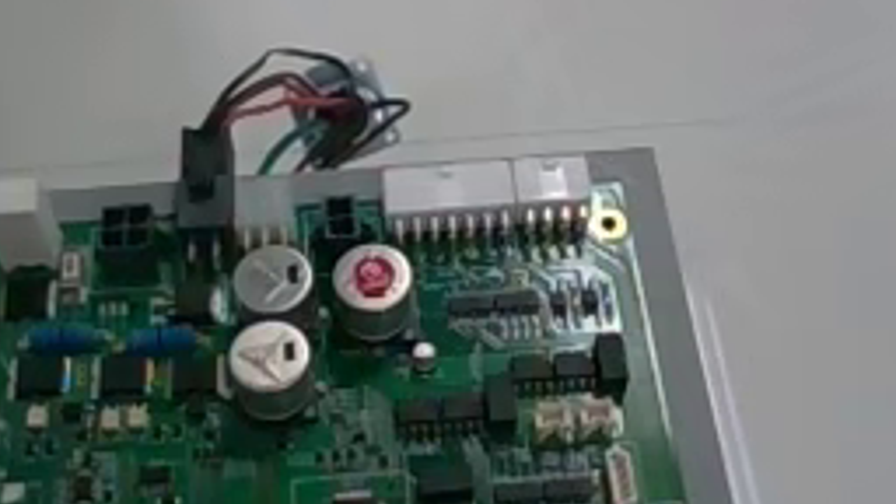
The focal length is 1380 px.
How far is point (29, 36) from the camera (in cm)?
57.3
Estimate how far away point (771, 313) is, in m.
0.49
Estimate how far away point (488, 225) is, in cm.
32.9
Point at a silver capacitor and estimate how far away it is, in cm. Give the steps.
Position in the image: (372, 292)
Edge pixels: (372, 243), (372, 341)
Span in pixels = 341 - 243 = 98 px
True span: about 2.2 cm
Depth = focal length * true span / span in pixels = 1380 * 2.2 / 98 = 31.0 cm
